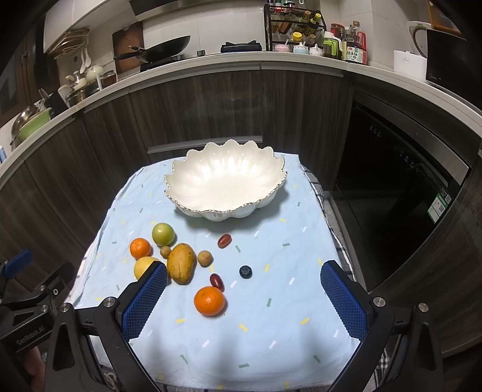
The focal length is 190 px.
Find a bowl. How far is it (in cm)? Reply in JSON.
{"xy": [220, 183], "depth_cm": 48.1}
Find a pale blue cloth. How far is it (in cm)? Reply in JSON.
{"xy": [295, 343], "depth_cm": 20.8}
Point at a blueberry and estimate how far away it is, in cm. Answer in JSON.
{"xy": [245, 271], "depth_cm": 29.4}
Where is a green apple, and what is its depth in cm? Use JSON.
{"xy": [163, 233], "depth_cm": 33.3}
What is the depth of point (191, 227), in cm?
38.4
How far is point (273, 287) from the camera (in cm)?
28.0
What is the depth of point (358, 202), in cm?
70.4
